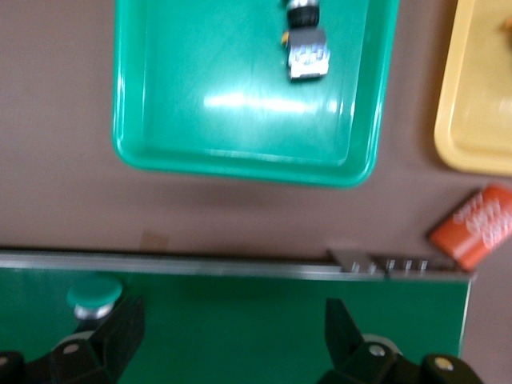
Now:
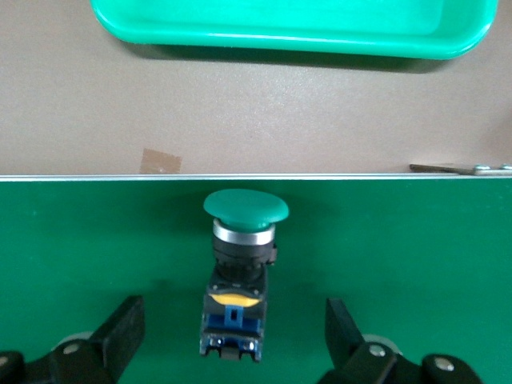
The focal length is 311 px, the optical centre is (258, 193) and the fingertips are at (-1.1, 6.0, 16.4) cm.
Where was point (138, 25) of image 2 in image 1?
[145, 157]
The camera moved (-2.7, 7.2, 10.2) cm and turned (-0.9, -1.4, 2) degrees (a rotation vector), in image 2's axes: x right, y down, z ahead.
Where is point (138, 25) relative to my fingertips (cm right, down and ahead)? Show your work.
In image 1: (145, 157)
Lens distortion: small
With the camera's turn undone = (145, 157) rotated by (0.9, 1.4, -2) degrees = (152, 156)
Disparity in y = 156 - 25 = 131 px
Pixels from centre = 156 - 193 = -37 px
Depth = (focal length * move down - pixels from centre * move ahead) / disparity = (311 * 7.2 - (-37) * 10.2) / 131 = (2239.2 - (-377.4)) / 131 = 2616.6 / 131 = 20.0 cm
Right of the camera ~ -7.8 cm
Down from the camera ~ -11.0 cm
From the fingertips = (right, down, depth) - fingertips = (-7.8, -11.0, 20.0) - (-1.1, 6.0, 16.4) = (-6.7, -17.0, 3.6) cm
If I closed now, would that point be between the fingertips? no
